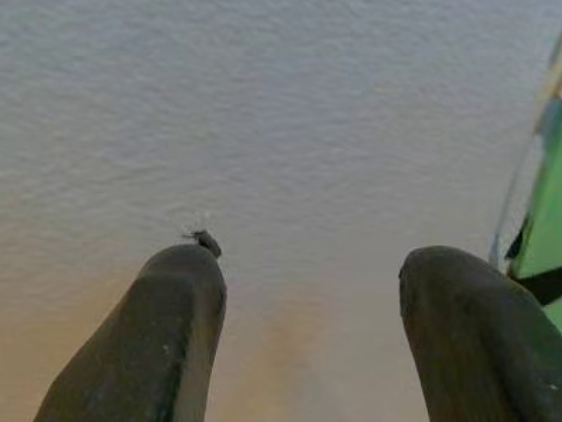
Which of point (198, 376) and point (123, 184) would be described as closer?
point (198, 376)

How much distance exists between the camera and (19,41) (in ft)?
0.31

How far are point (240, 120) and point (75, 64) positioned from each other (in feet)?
0.12

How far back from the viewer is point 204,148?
121mm

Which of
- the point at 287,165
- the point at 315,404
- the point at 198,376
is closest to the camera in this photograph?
the point at 198,376

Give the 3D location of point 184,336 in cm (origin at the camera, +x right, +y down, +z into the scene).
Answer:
(-1.2, 1.5, 6.9)

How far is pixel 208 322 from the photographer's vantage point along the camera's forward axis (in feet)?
0.29

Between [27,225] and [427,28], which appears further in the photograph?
[427,28]

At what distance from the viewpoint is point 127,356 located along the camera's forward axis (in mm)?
64

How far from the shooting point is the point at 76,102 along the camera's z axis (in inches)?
4.05

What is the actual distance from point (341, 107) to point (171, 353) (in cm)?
8.7

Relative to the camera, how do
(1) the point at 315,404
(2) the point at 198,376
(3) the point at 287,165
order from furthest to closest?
(1) the point at 315,404
(3) the point at 287,165
(2) the point at 198,376

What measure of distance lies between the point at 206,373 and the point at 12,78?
0.06 m

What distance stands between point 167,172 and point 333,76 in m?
0.04

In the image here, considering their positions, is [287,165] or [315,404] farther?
[315,404]

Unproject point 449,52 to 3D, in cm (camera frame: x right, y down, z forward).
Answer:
(4.3, -4.1, 14.8)

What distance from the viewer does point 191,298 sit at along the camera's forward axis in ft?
0.26

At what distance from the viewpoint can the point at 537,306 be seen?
0.247ft

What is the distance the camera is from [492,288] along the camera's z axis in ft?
0.25

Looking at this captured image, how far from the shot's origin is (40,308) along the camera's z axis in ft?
0.39

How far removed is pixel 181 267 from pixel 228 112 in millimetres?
38

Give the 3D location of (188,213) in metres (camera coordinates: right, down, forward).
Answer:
(-0.021, 0.001, 0.126)

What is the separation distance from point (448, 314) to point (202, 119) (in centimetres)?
6.5
